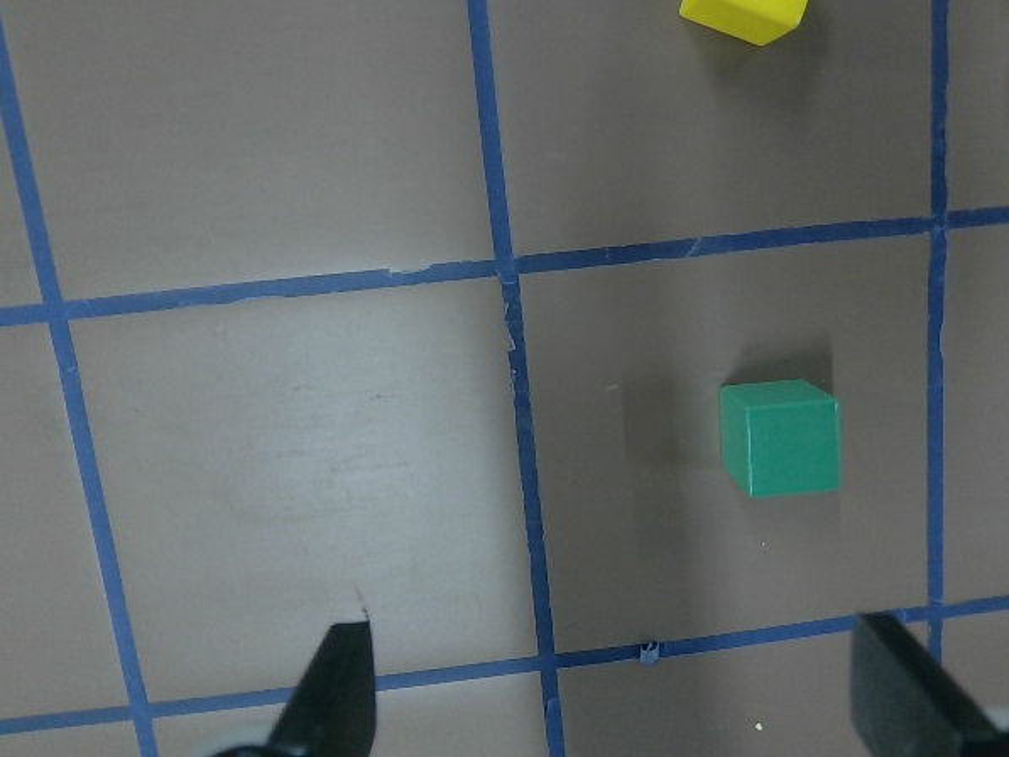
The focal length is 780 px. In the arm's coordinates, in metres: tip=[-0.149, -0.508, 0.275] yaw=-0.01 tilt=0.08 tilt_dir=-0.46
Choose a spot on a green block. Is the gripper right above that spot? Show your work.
Green block: at (779, 426)
Going straight down, the gripper lands at: (534, 384)
Error right in the picture ≈ 0.122 m
Error up in the picture ≈ -0.017 m
Picture right, in the arm's axes = (cos(yaw), sin(yaw)) = (cos(-0.01), sin(-0.01)) = (1.000, -0.010)
Picture up, in the arm's axes = (-sin(yaw), cos(yaw)) = (0.010, 1.000)
Move = error right × picture right + error up × picture up = 0.122 × (1.000, -0.010) + (-0.017) × (0.010, 1.000) = (0.122, -0.018) m
Target = tip + move = (-0.149, -0.508) + (0.122, -0.018) = (-0.027, -0.526) m
Distance to move = √(0.122² + (-0.018)²) = 0.123 m
Lined up (within 0.02 m)? 0.123 ≥ 0.02, so no
